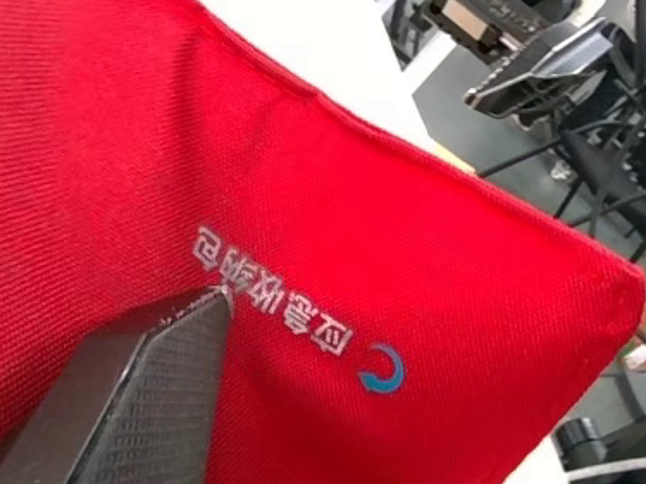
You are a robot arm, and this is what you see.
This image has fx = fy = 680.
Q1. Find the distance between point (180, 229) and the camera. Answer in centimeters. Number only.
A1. 11.3

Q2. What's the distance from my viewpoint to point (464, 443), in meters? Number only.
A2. 0.110

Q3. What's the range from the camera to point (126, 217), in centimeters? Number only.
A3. 10.8

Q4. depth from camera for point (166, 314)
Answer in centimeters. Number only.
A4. 8.0

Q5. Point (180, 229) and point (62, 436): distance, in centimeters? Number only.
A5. 5.2

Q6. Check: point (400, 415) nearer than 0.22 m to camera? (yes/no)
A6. yes

